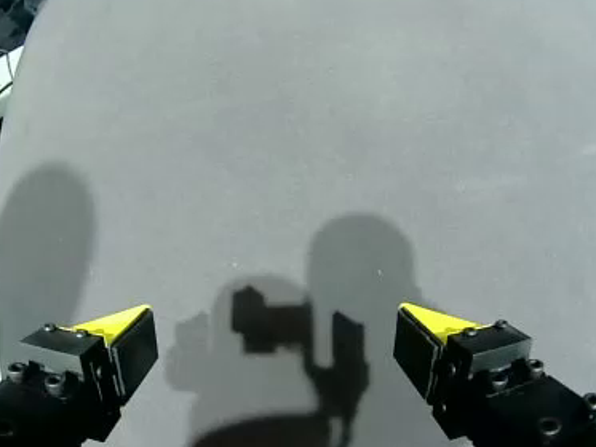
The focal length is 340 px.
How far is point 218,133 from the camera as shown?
0.25 metres

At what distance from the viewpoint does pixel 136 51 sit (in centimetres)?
27.0

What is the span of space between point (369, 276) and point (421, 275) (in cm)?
3.8

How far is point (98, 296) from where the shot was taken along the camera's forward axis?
0.23 metres

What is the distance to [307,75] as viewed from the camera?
10.24 inches

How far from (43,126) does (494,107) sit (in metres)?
0.43

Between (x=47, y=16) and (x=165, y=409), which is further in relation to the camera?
(x=47, y=16)

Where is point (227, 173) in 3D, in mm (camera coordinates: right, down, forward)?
(-52, -37, 245)

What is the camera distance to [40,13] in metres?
0.29

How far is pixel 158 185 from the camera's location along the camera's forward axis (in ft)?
0.80

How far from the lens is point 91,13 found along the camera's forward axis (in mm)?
285

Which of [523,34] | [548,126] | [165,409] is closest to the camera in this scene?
[165,409]

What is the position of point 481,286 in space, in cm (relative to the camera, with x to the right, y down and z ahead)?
(13.8, 5.0, 22.5)

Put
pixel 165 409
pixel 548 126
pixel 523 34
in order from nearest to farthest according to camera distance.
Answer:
pixel 165 409
pixel 548 126
pixel 523 34

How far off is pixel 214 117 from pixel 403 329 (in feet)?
0.70

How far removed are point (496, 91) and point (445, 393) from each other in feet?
0.92

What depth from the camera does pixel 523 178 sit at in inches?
9.47

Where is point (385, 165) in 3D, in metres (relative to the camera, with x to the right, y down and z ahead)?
(0.066, -0.043, 0.244)

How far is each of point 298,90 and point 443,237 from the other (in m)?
0.16

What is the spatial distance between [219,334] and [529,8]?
480 mm

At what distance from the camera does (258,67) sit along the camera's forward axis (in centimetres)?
26.2

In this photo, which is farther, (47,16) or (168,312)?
(47,16)

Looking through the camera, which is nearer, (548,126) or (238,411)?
(238,411)
